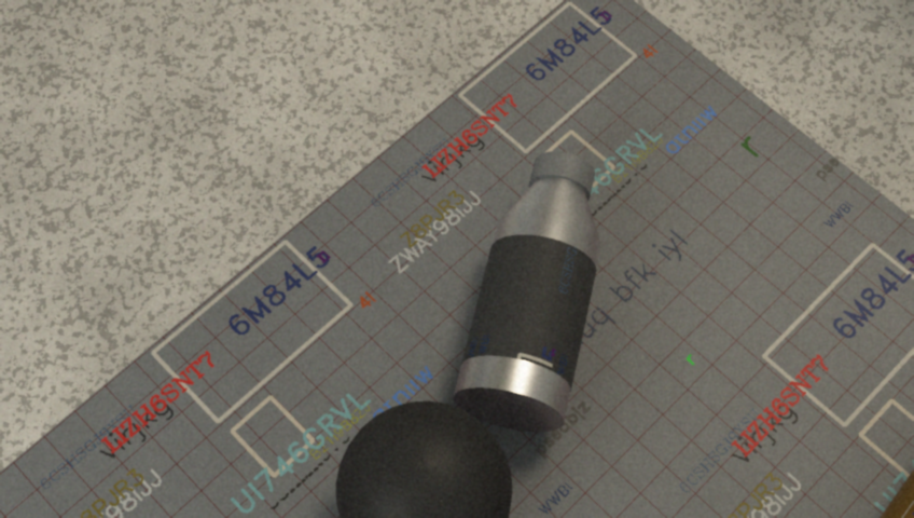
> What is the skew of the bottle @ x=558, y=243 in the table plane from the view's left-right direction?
77°.
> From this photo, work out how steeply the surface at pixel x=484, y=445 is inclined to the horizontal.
50°.
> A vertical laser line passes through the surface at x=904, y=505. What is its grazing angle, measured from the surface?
26°.
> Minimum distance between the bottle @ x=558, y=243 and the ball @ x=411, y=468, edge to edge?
10 mm.
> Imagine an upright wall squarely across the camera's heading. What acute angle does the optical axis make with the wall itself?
26°.
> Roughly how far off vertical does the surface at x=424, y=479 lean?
81°.
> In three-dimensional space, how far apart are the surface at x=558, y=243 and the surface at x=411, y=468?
131 mm.
